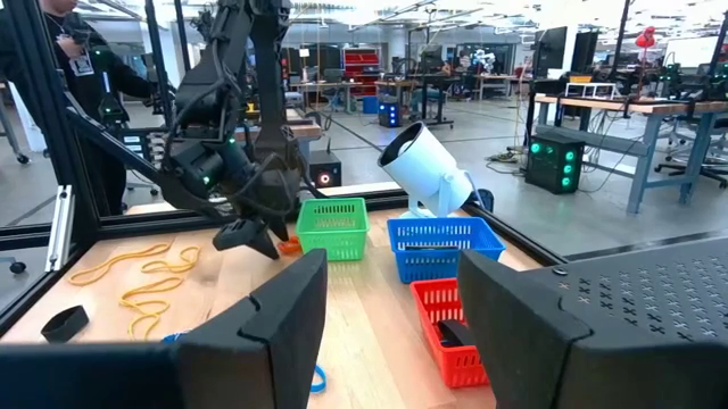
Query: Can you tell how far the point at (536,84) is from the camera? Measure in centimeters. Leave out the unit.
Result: 332.6
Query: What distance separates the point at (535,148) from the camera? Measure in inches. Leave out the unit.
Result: 137.3
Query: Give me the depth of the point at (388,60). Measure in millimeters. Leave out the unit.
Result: 4949
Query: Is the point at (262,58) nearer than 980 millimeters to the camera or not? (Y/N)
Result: Y
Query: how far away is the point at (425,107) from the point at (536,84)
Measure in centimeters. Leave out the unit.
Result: 202.5
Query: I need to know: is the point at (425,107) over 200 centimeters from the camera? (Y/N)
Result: Y
